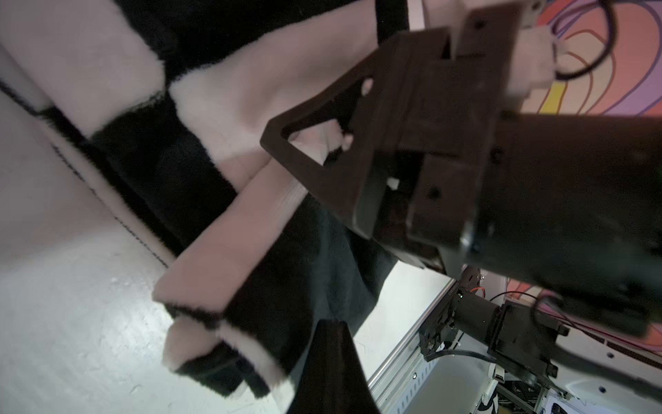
Euclidean the point at (378,364)–the point at (352,371) (millimeters):
276
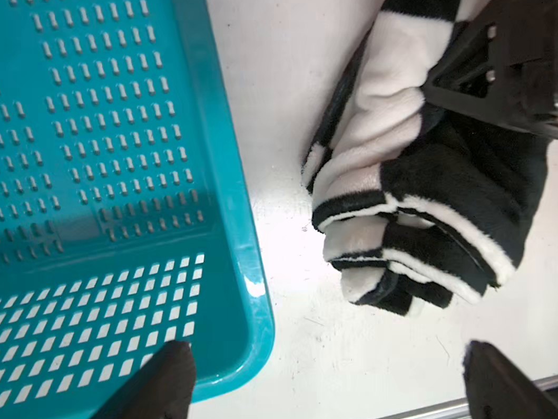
Euclidean the point at (556,121)–the point at (402,211) (millimeters):
88
